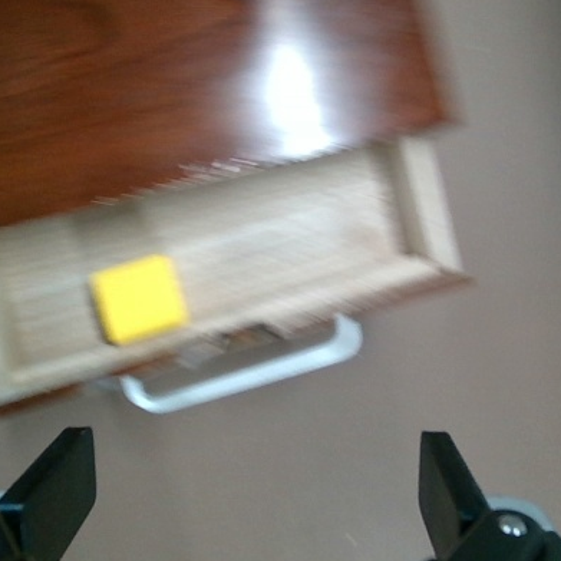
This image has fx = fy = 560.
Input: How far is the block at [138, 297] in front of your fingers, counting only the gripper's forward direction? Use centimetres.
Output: 22.9 centimetres from the fingertips.
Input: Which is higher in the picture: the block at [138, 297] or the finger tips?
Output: In the picture, the block at [138, 297] appears higher than the finger tips.
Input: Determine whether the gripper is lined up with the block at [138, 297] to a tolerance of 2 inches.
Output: No.
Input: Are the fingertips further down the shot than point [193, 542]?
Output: No.
